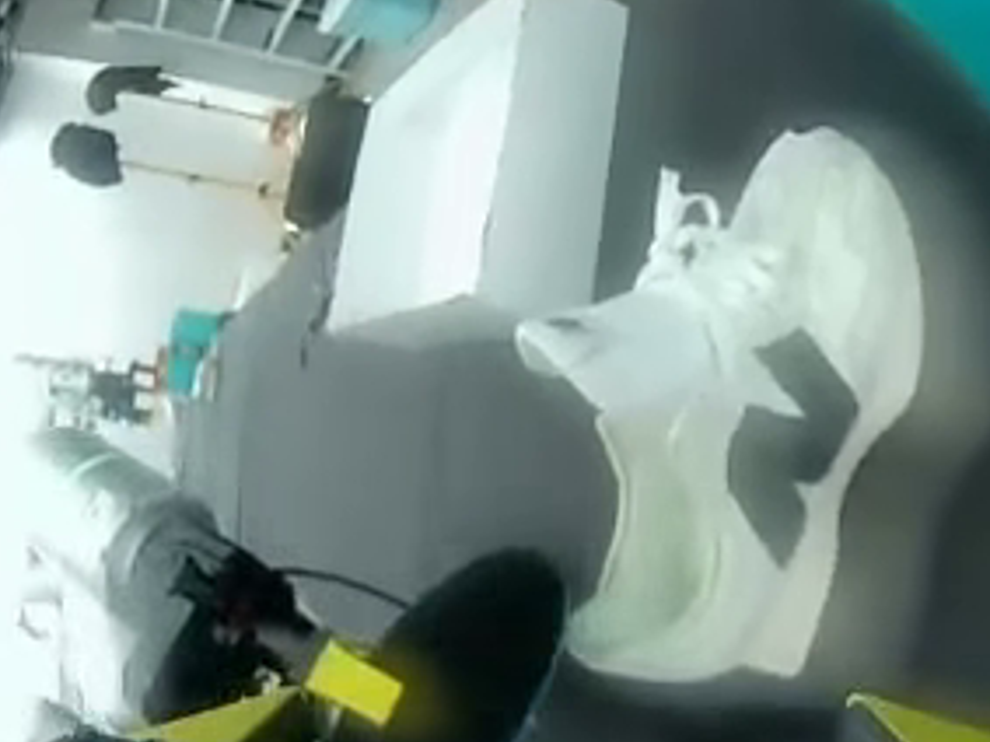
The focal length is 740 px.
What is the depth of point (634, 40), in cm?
55.0
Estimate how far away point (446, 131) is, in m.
0.60
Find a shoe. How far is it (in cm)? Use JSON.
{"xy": [753, 369], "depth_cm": 31.5}
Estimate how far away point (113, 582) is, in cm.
36.3
